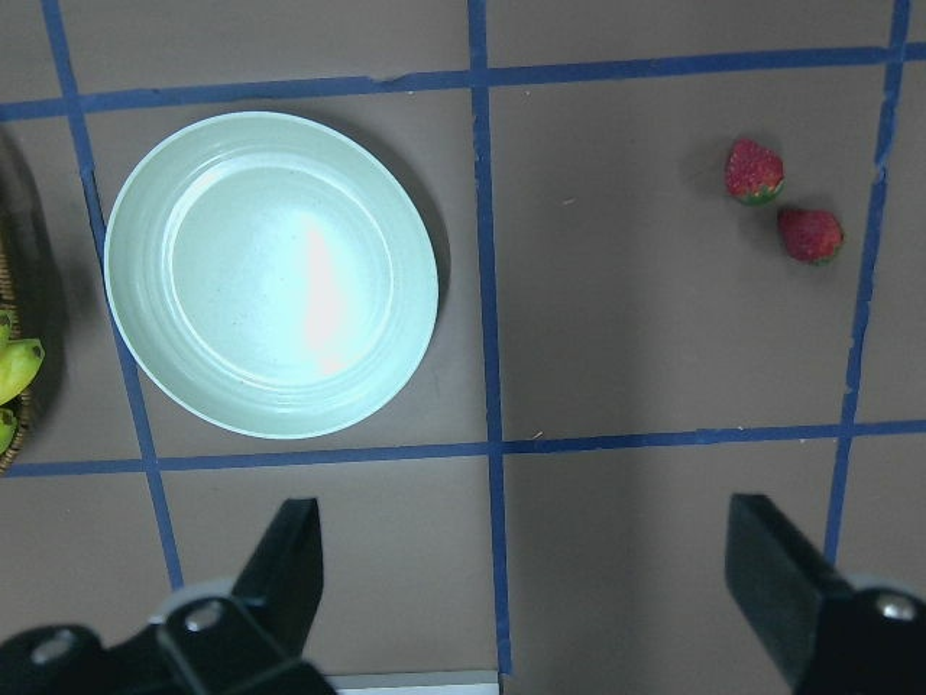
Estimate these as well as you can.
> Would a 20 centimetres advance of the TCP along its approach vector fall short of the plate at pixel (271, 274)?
Yes
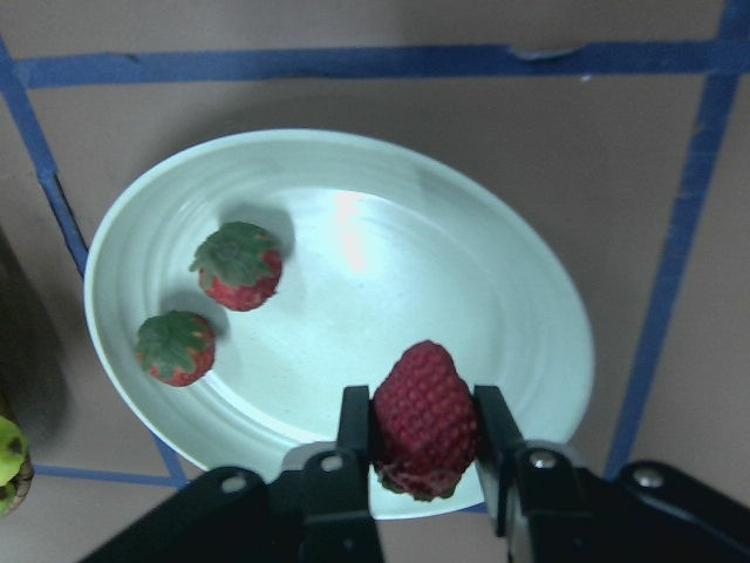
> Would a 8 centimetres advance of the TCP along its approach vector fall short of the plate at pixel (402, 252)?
No
